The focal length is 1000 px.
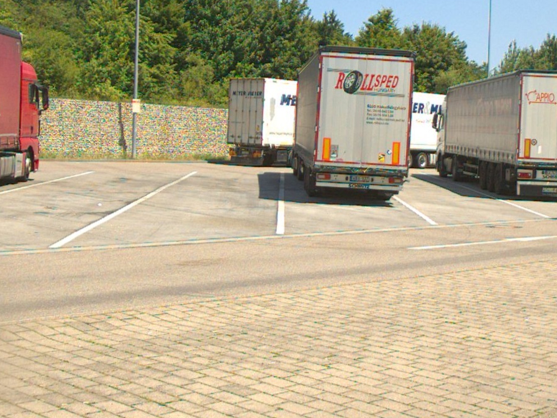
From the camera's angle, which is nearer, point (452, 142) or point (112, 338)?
point (112, 338)

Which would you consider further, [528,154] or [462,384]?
[528,154]

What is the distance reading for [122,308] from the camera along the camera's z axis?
370 inches

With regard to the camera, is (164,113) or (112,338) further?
(164,113)

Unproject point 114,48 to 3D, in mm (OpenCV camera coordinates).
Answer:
(-8389, -7814, 51210)

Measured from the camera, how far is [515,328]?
8.24 m

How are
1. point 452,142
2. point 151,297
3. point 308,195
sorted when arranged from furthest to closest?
point 452,142 > point 308,195 > point 151,297

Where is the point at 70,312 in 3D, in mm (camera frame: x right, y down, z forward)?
(-1880, 884, 9172)

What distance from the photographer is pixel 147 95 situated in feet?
170

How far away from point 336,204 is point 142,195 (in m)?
5.10

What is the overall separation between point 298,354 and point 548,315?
303 centimetres

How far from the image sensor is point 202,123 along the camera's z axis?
52.0 m

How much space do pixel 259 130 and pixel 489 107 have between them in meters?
14.0

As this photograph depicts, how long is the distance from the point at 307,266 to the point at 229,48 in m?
45.5

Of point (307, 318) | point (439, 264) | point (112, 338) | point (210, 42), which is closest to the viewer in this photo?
point (112, 338)

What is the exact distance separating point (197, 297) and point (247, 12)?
51.3 m

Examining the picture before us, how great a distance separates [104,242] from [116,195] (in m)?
9.65

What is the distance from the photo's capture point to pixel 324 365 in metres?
6.71

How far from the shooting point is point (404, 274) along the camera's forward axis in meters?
12.4

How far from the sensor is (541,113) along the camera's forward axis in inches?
1250

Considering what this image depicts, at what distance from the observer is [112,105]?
4806 centimetres

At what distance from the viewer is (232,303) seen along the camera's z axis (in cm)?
892

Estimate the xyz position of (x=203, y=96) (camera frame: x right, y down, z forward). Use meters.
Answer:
(-4.13, -5.95, 55.62)
